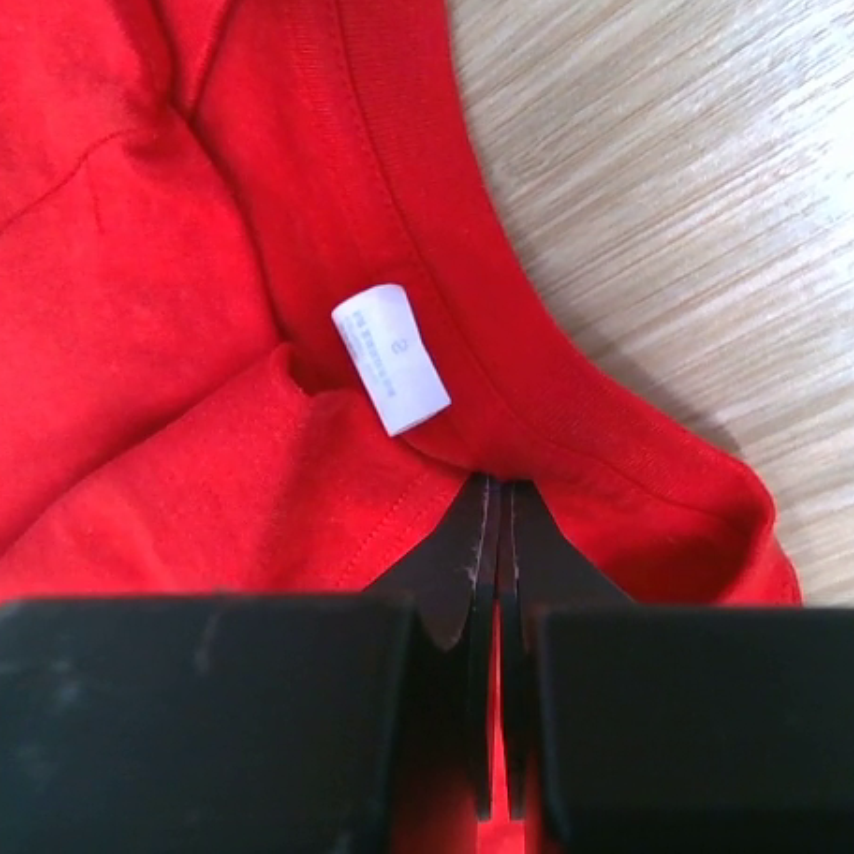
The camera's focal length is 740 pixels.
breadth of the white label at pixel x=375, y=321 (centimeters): 1.4
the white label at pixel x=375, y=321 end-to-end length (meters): 0.027
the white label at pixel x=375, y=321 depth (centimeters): 14.0
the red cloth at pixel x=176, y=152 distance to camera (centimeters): 13.7
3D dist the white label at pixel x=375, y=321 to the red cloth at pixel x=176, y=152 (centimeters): 4.9
